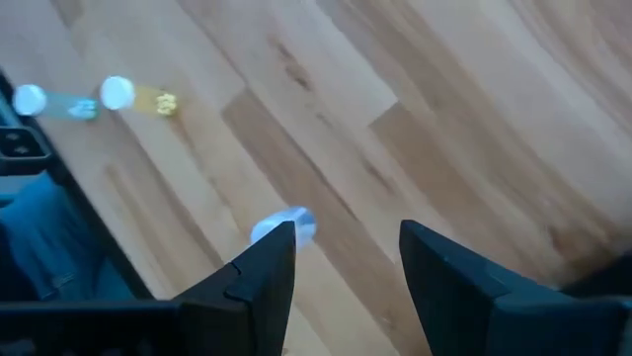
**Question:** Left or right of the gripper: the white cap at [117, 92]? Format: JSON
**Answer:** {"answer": "left"}

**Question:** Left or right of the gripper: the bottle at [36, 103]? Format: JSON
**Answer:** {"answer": "left"}

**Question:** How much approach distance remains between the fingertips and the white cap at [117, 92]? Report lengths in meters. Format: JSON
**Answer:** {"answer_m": 0.168}

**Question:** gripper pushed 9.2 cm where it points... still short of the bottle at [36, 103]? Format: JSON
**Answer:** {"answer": true}

